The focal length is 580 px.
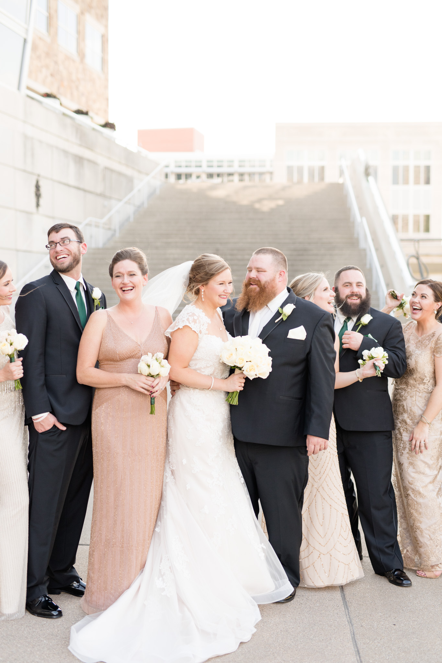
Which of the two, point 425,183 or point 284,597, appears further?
point 425,183

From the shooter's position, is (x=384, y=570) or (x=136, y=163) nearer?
(x=384, y=570)

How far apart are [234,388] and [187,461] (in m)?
0.56

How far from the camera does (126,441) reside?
12.1 ft

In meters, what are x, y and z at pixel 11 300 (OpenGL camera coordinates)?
(-1.41, 0.21, -3.89)

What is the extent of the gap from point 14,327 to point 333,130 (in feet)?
161

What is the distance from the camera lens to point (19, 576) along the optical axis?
11.9 ft

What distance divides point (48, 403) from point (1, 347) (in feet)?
1.67

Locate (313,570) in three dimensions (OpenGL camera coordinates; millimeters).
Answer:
(646, -1667, -4035)

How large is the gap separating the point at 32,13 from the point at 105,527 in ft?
56.7

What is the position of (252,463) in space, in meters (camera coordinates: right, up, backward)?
(0.21, -0.91, -4.00)

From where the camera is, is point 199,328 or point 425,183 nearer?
point 199,328

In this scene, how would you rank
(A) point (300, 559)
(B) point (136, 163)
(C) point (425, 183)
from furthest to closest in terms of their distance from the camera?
(C) point (425, 183)
(B) point (136, 163)
(A) point (300, 559)

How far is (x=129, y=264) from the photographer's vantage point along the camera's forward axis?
12.3 ft

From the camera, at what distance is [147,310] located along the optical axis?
389 centimetres

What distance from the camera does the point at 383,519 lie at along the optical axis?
4.28 m

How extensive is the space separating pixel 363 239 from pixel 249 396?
1350 centimetres

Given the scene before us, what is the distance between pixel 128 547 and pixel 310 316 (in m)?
1.91

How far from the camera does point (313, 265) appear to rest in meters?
15.4

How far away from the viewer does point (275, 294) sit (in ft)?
13.4

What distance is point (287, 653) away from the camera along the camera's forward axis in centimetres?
320

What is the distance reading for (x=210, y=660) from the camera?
3.13 metres

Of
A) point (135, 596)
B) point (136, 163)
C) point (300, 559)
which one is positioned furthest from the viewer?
point (136, 163)
